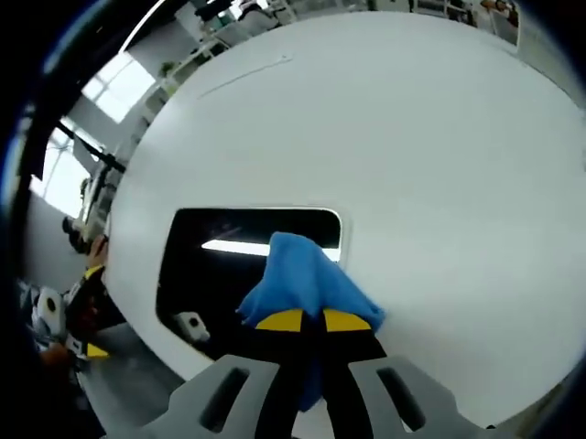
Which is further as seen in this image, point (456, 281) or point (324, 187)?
point (324, 187)

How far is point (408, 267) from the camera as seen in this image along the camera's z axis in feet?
0.407

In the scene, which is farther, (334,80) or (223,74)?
(223,74)

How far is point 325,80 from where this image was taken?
0.761ft

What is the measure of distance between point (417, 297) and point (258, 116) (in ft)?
0.947

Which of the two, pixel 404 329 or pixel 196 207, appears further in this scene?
pixel 196 207

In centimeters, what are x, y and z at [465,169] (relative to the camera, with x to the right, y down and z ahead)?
(14.9, -5.0, 12.7)

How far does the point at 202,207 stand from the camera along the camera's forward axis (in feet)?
0.691

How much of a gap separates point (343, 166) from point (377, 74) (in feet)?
0.605

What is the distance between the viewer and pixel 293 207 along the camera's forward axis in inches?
6.65

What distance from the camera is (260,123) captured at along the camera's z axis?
9.34 inches

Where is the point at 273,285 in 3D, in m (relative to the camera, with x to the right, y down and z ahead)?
(-0.020, 0.041, 0.121)

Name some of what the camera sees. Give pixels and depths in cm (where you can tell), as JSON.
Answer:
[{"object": "large white oval table", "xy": [411, 137], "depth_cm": 15.6}, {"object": "blue cleaning cloth", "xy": [307, 279], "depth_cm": 11.5}, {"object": "dark rectangular mirror", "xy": [220, 270]}]

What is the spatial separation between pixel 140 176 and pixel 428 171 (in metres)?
0.614

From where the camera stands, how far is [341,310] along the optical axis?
0.105 metres

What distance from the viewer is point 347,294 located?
11.1 cm

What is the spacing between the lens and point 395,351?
0.106m

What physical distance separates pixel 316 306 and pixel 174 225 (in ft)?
0.733
